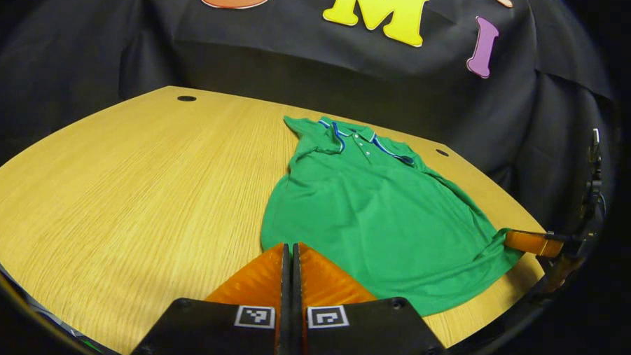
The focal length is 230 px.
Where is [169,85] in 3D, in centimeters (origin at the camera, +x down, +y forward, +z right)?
(-35.2, 58.4, -49.8)

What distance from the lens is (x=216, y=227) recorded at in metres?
0.194

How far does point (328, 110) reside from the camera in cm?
69.4

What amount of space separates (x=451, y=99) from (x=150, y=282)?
36.35 inches

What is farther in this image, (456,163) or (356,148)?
(456,163)

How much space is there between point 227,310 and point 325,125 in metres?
0.518

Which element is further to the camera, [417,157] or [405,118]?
[405,118]

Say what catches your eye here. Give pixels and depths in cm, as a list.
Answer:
- wooden bench [128, 194]: 17.9 cm

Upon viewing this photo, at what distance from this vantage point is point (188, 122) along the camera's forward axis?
0.375 meters

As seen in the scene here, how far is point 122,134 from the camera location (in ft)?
0.865

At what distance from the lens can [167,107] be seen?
1.362ft

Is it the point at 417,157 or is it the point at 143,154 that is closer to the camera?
the point at 143,154

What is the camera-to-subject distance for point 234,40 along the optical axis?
52.5 centimetres

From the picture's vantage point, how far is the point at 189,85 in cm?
59.4

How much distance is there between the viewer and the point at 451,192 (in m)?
0.382

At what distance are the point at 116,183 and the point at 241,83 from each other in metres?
0.554

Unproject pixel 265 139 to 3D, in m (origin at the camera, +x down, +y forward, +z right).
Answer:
(-0.078, 0.397, -0.091)

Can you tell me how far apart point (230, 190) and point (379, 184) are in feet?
0.722
